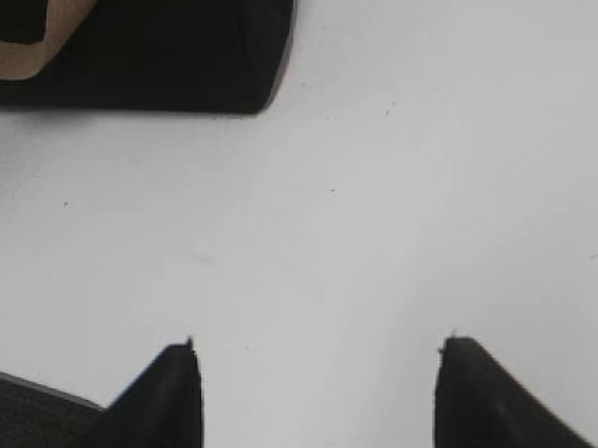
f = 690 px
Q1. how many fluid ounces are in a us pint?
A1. there are 16 us fluid ounces in a us pint.

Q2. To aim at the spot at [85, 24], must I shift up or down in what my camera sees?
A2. up

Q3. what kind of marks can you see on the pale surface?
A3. it has a few small dark specks scattered over it.

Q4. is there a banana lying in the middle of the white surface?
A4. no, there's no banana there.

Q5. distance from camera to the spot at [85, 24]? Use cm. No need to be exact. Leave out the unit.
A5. 37

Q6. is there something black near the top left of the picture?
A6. yes, there's a black object in the top left.

